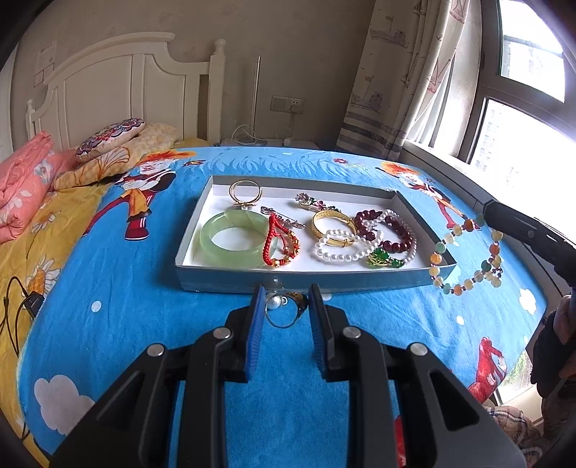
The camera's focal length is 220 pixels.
**Locate the blue cartoon blanket and estimate the distance from the camera (millimeters).**
(108, 288), 158 mm

